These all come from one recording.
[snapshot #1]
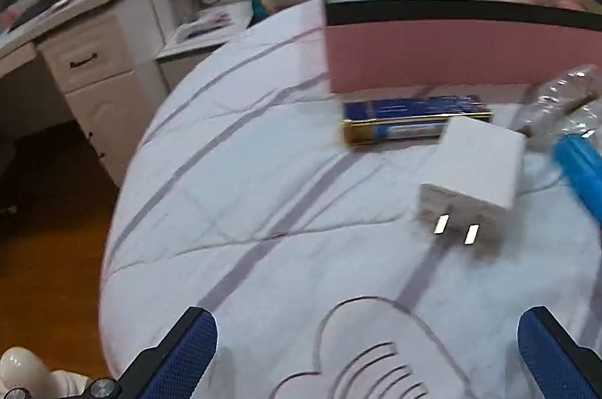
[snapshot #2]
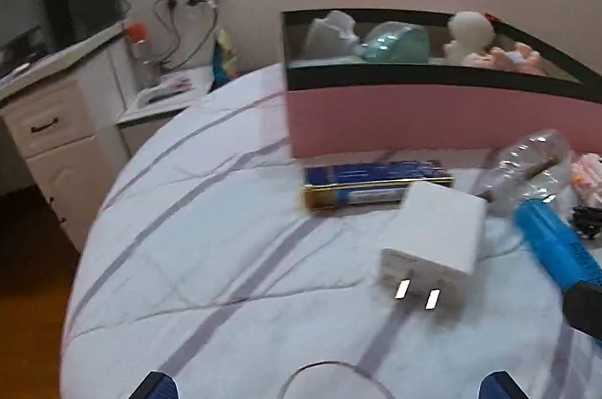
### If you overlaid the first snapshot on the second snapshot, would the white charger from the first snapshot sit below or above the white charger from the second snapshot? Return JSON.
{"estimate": "above"}

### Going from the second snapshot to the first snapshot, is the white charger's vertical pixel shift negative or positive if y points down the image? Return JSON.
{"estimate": "negative"}

